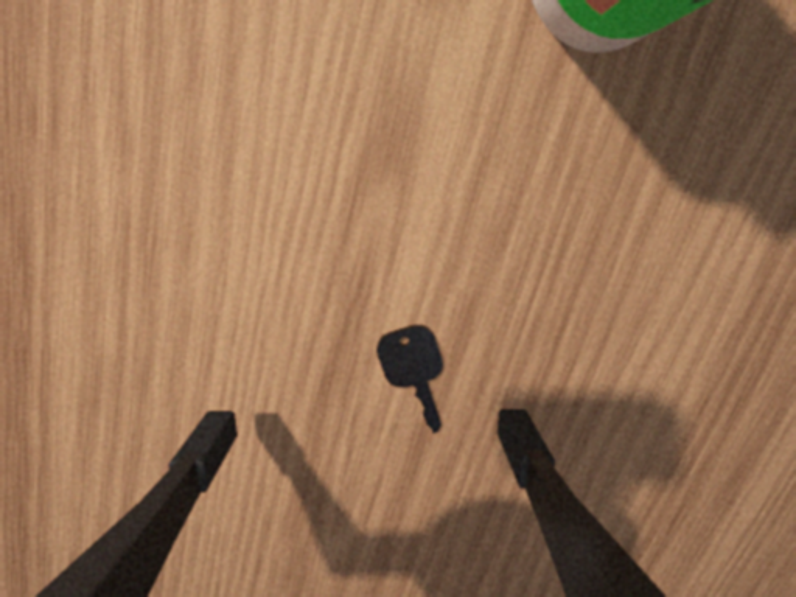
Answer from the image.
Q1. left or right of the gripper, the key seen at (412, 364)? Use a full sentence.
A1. To line up with the key seen at (412, 364), the gripper must shift right.

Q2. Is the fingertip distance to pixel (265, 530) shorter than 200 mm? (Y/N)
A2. Y

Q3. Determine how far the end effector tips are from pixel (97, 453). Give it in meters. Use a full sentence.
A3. Distance from the claw tips to pixel (97, 453) is estimated at 0.129 m.

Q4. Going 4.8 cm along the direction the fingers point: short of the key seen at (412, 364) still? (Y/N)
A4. N

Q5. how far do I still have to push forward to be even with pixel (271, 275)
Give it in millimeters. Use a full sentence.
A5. The axial distance from the jaws to pixel (271, 275) is 26 mm.

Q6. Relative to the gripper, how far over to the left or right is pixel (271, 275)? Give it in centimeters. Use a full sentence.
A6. Measured sideways from the fingers, the position of pixel (271, 275) is 3.9 cm left.

